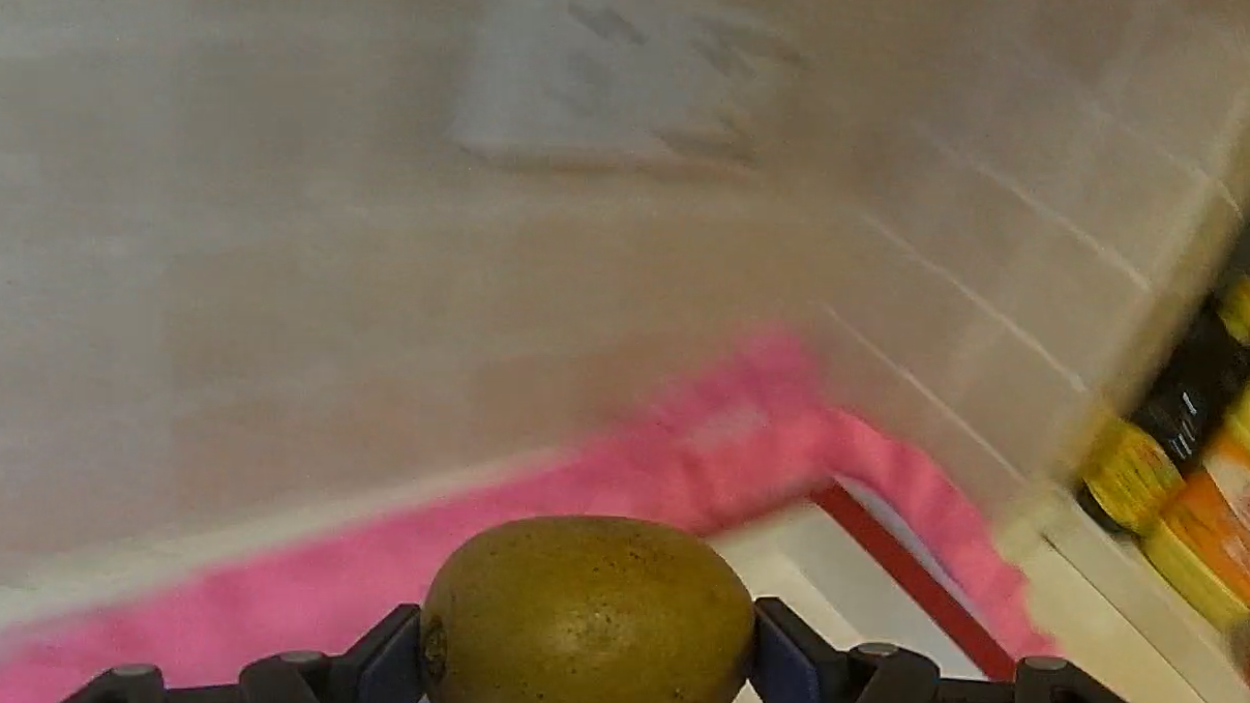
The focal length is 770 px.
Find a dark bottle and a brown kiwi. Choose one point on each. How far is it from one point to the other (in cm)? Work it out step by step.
Dark bottle: at (1207, 371), depth: about 51.9 cm
Brown kiwi: at (586, 640), depth: about 12.0 cm
Offset across the image: about 55.3 cm
Depth offset = 51.9 - 12.0 = 39.9 cm
Total distance = sqrt(offset across the image^2 + depth offset^2) = sqrt(55.3^2 + 39.9^2) = 68.2 cm
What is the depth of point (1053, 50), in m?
0.359
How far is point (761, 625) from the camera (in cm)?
13.3
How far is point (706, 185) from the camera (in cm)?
38.3
